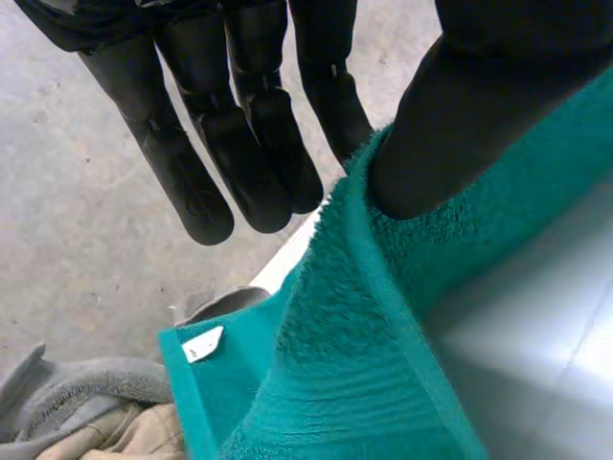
Please determine whether point (113, 407) is closer to the camera than point (56, 218).
Yes.
What's the range from the camera to point (150, 284), in millimeters?
600 mm.
depth from camera for point (92, 325)
Use millimeters.
567 mm.
Depth of point (115, 112) from the viewer, in millimeters?
589 mm.
Depth to point (206, 255), please. Use millimeters.
633 mm.
Let me know the depth of point (100, 112). Use millimeters.
581 mm.
Point (56, 218) and point (115, 112): distance, in millimeters?
185 mm.
